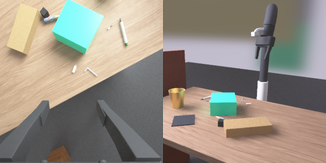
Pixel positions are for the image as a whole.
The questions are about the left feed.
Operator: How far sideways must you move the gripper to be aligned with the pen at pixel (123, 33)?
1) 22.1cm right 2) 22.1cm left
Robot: 1
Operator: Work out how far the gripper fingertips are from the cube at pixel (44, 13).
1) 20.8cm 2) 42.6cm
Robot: 2
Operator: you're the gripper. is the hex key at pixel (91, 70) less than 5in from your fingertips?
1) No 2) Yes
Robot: 1
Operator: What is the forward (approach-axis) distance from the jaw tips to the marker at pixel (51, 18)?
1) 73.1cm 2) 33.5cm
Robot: 2
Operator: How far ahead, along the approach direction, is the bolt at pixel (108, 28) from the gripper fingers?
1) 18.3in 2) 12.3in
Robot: 2
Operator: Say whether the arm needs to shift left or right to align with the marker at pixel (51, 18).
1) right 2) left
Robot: 2
